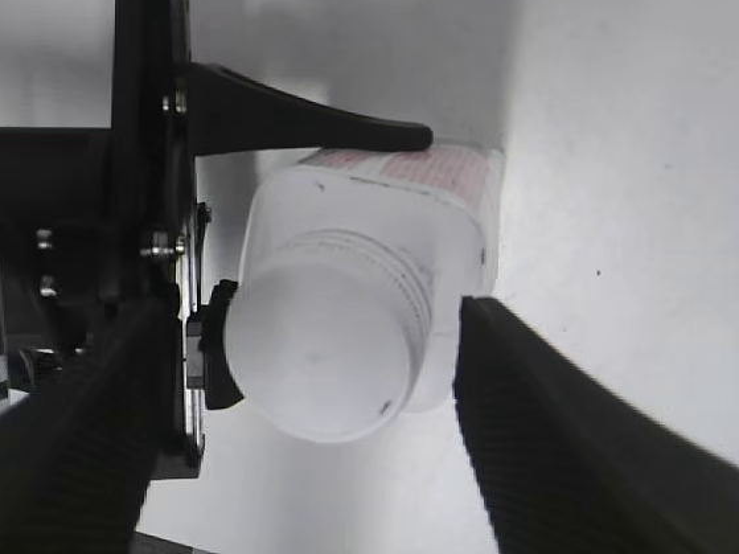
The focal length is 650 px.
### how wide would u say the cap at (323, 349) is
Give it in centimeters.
approximately 3.6 cm

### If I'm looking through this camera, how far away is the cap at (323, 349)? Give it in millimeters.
approximately 123 mm

